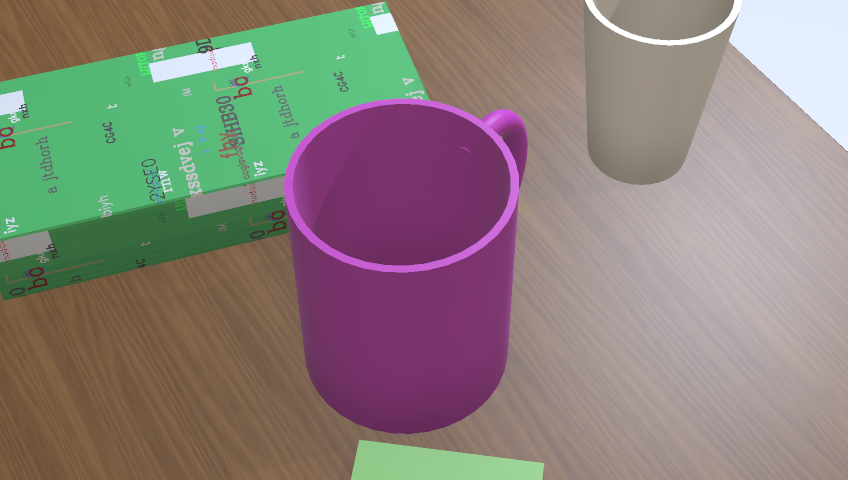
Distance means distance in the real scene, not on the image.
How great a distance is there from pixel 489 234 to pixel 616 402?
0.115 metres

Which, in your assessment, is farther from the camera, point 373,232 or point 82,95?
point 82,95

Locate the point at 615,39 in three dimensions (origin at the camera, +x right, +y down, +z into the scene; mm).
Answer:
(77, -81, 558)

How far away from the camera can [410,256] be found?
1.923ft

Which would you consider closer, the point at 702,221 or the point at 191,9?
the point at 702,221

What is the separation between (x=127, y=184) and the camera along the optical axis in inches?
22.74

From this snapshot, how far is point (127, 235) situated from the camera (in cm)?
57.9

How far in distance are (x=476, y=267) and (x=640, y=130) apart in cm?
15.0

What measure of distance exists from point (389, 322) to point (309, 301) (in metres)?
0.036

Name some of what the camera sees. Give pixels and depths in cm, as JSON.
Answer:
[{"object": "mug", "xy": [405, 214], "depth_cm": 56.5}]

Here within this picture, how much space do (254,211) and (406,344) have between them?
0.126 metres

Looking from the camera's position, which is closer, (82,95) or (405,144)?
(405,144)

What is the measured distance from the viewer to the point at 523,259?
60.0 cm

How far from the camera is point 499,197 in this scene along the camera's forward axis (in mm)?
520

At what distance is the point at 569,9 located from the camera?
2.313 ft

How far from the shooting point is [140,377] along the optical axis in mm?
561

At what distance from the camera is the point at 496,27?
697 millimetres

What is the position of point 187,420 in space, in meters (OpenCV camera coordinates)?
(-0.094, 0.072, 0.548)
